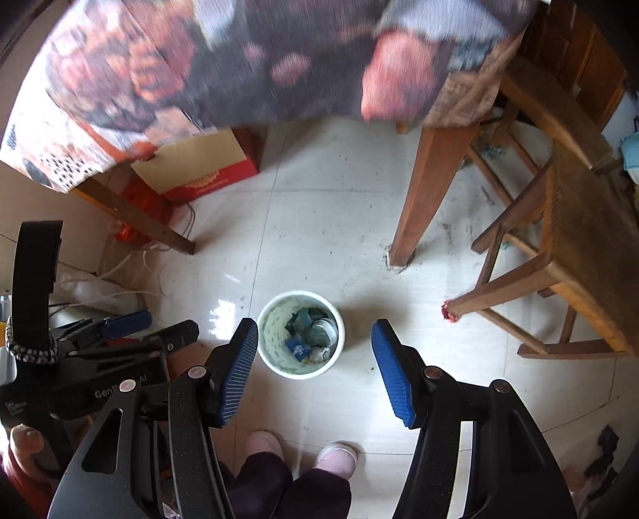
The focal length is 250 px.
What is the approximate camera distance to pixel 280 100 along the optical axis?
0.151 meters

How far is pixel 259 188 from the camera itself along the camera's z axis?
802 millimetres

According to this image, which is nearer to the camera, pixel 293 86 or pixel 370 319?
pixel 293 86

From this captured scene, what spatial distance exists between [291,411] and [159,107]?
703 millimetres

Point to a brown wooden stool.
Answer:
(559,255)

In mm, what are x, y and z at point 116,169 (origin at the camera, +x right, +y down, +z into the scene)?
(-883, -430, 790)

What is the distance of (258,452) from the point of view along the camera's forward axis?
0.484m

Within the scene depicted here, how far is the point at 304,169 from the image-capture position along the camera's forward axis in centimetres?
78.9

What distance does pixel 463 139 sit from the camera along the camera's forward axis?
177mm

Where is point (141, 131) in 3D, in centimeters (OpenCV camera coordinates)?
(-16.9, -13.2, 17.4)

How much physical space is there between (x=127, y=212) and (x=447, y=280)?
0.875 meters

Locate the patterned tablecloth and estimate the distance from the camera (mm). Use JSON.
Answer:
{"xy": [239, 60], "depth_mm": 115}

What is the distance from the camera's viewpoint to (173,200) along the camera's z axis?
0.818m

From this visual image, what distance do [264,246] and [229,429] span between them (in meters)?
0.591

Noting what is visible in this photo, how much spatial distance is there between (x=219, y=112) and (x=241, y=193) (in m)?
0.683

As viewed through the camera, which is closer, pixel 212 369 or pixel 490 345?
pixel 212 369

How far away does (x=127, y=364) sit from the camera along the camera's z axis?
114mm

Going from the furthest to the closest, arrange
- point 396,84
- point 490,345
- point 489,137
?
point 489,137 > point 490,345 > point 396,84

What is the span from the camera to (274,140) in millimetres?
858
